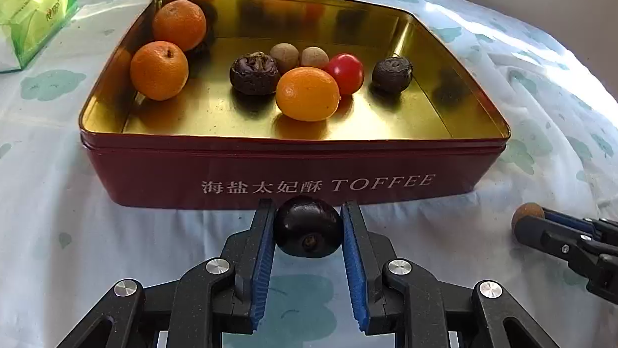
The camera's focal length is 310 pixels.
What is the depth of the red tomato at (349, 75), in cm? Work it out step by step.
Physical span ≈ 3.0 cm
Endpoints: (335, 55), (358, 89)
Span in the image = √((358 - 335)² + (89 - 55)²) = 41 px
Depth = focal length × physical span / span in the image = 310 × 3.0 / 41 = 22.7 cm
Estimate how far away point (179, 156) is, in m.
0.116
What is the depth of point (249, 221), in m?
0.147
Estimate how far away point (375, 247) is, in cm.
9.1
